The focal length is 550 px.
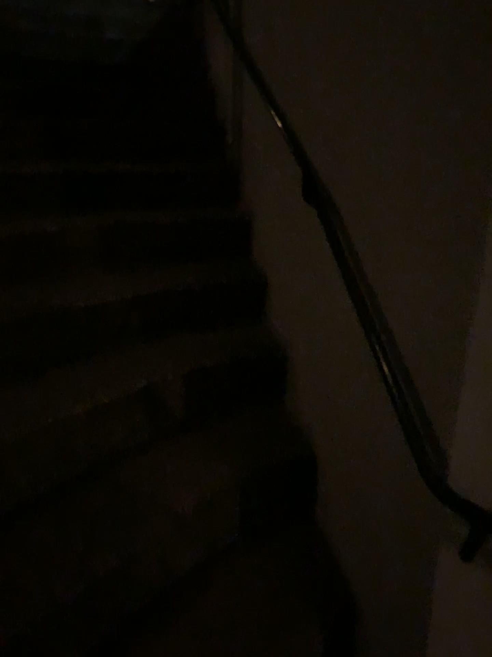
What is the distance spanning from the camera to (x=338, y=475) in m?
1.41

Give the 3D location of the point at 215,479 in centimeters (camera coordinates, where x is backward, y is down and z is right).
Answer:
(-145, 41, -8)

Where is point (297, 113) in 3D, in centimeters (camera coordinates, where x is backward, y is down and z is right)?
(-160, -60, 15)

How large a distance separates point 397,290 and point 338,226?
0.32 m

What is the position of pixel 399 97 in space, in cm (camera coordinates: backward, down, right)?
(-99, -40, 28)

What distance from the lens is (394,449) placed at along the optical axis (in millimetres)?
1078

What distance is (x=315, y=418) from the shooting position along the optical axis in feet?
5.04

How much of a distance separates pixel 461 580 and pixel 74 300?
4.30 feet

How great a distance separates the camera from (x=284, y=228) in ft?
5.94

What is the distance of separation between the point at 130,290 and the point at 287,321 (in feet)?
1.78

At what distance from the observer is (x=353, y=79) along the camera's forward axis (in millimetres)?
1185

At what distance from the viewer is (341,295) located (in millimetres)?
1375

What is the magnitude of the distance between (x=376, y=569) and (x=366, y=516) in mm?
110

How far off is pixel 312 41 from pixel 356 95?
365 mm

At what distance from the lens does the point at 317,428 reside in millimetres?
1521

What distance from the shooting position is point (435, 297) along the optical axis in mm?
894

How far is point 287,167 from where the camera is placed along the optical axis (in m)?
1.80
